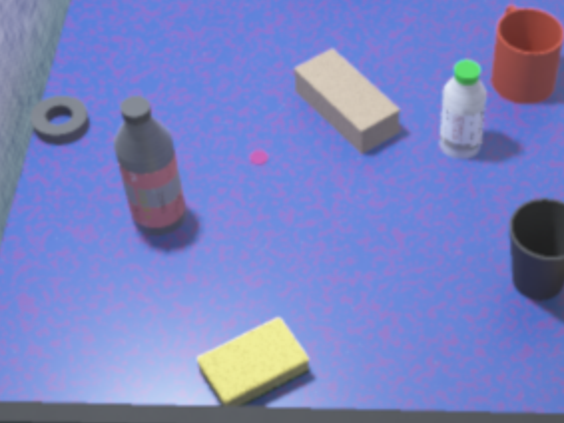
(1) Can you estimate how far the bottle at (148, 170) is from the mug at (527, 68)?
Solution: about 0.49 metres
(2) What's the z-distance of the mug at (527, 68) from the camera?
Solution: about 1.44 metres
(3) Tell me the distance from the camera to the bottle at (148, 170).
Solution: about 1.29 metres
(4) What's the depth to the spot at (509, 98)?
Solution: about 1.49 metres
